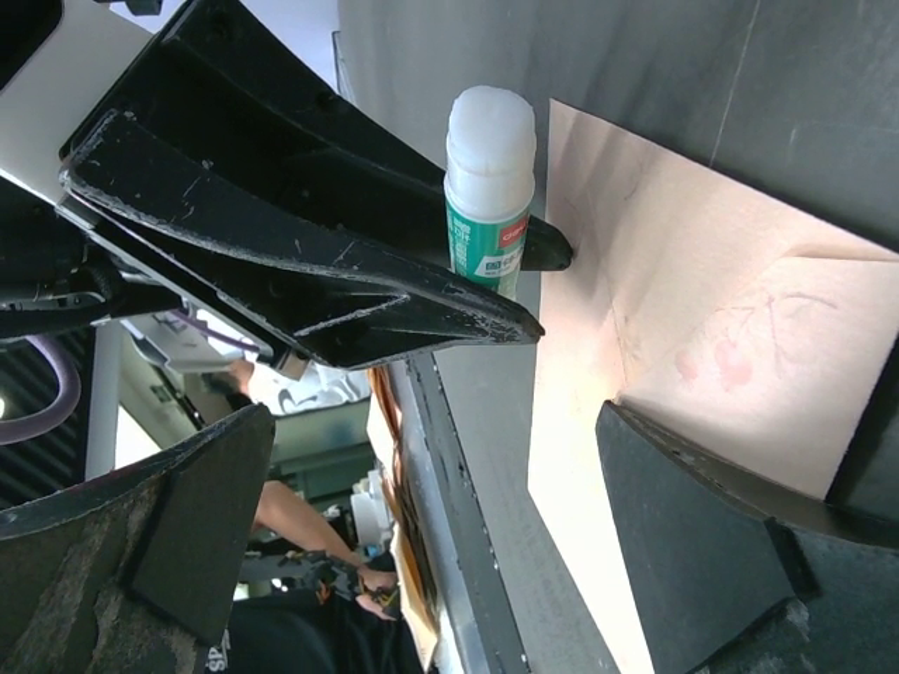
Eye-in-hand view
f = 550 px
Could you tell me the width of the glue stick at (492, 141)? Use inches. Tell me briefly.
That'd be about 0.7 in.
How far is it from the glue stick at (492, 141) over to the envelope at (717, 309)? Use inches. Tell me briefly.
Straight line: 2.1 in.
Estimate the distance from the camera to the envelope at (717, 309). Use inches. Tell me briefly.
It's roughly 4.1 in from the lens.
